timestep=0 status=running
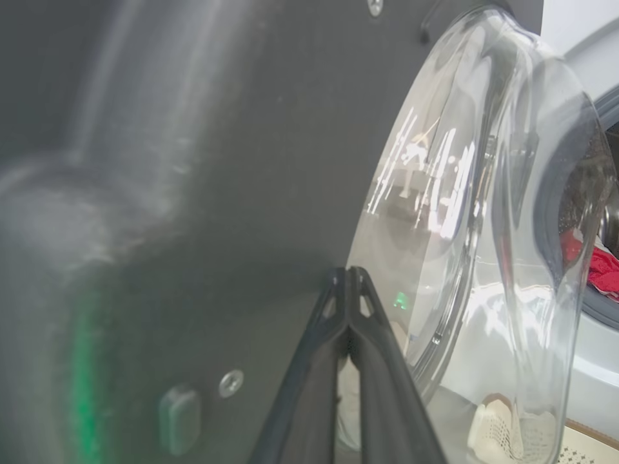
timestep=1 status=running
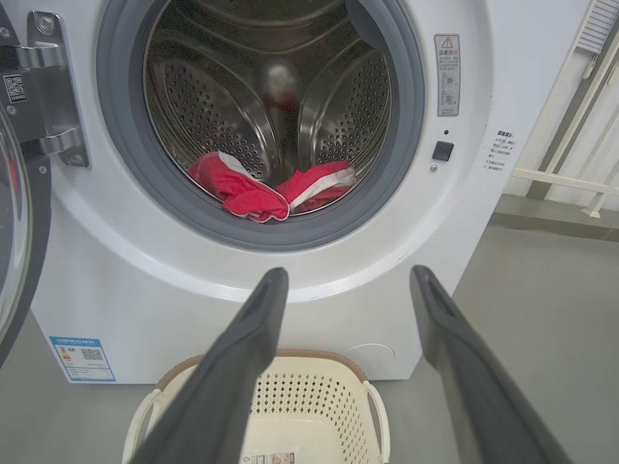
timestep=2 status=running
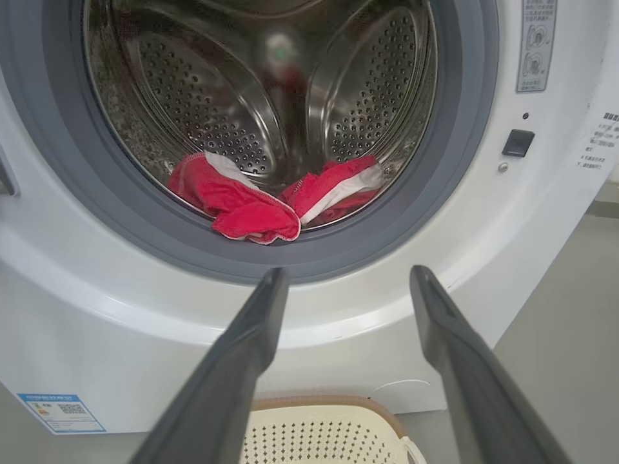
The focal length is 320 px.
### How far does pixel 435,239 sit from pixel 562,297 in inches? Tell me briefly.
Close to 28.9 inches.

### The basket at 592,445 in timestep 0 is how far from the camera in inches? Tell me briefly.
About 16.1 inches from the camera.

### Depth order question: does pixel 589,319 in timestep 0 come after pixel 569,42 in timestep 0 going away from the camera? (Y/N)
Y.

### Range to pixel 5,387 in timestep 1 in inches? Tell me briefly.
21.5 inches or so.

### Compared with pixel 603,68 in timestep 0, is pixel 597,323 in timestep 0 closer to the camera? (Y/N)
N.

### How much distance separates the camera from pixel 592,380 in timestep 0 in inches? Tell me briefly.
It's roughly 15.9 inches from the lens.

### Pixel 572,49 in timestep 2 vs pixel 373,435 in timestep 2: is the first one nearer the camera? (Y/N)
Y.

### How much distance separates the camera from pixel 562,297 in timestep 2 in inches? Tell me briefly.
30.0 inches.

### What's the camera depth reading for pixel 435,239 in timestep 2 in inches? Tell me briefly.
Estimated at 12.0 inches.

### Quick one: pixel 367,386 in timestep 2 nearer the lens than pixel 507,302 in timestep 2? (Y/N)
N.

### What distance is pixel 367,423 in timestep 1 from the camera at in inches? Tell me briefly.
That's 17.0 inches.

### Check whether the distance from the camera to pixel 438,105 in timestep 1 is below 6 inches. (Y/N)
N.

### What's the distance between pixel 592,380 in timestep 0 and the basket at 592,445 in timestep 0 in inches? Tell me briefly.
Just about 4.1 inches.

